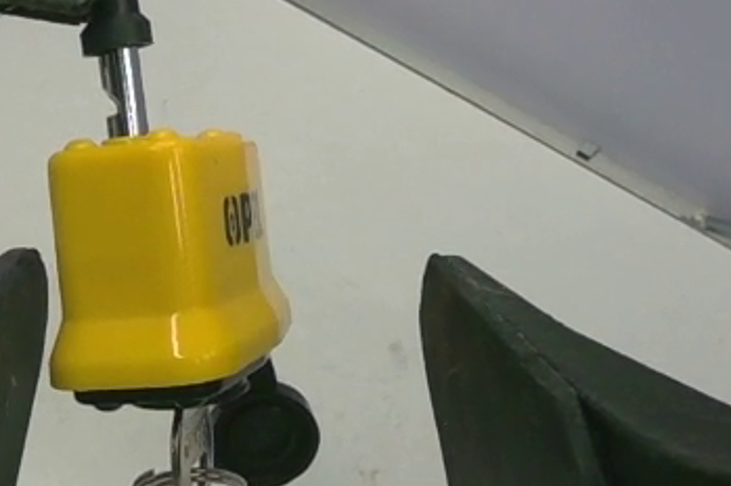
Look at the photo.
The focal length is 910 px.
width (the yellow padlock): 3.1cm.
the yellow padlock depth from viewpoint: 12.0cm.
